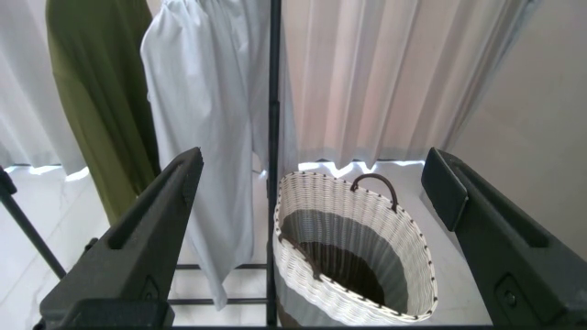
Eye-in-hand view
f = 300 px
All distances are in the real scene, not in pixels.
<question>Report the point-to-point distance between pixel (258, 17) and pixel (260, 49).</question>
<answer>7 cm.</answer>
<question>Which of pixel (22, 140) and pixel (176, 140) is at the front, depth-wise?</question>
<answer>Pixel (176, 140).</answer>
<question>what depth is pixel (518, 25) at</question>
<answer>129 cm.</answer>
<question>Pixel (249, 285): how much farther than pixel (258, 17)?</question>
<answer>51 cm.</answer>
